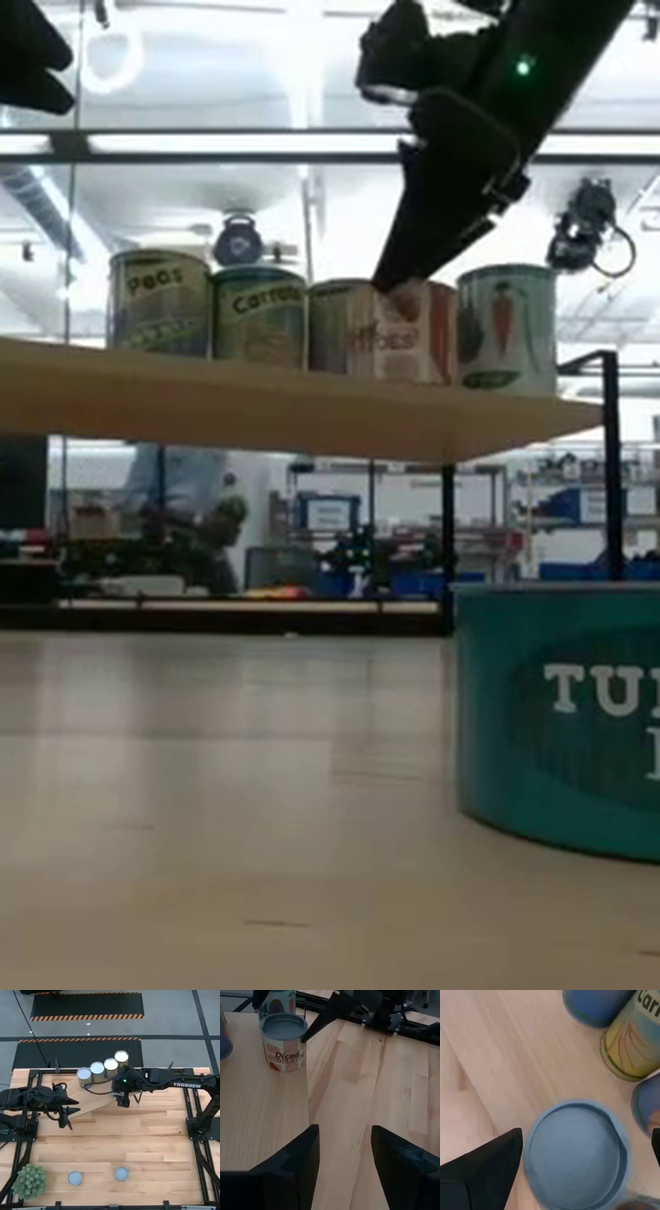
- What's the sideways correction so the jaws line up with the blue-topped can @ (x=576, y=1154) in mm? A rough figure will do. Answer in JSON. Use signs: + is right.
- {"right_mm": -8}
- Which vertical adjustment, up or down in the camera picture, aims the jaws straight at the blue-topped can @ (x=576, y=1154)? Answer in JSON.
- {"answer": "down"}
